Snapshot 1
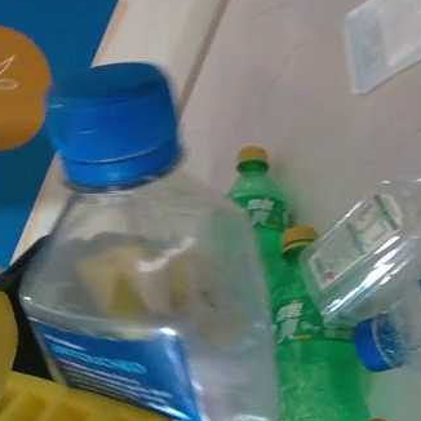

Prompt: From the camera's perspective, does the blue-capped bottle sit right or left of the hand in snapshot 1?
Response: left

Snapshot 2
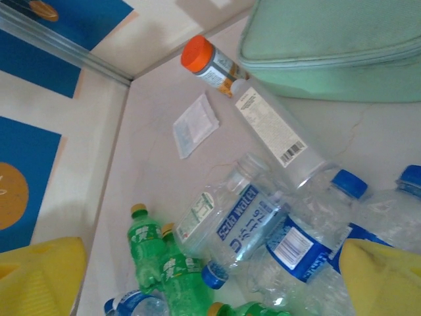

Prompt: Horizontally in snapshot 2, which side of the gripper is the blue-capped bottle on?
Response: right

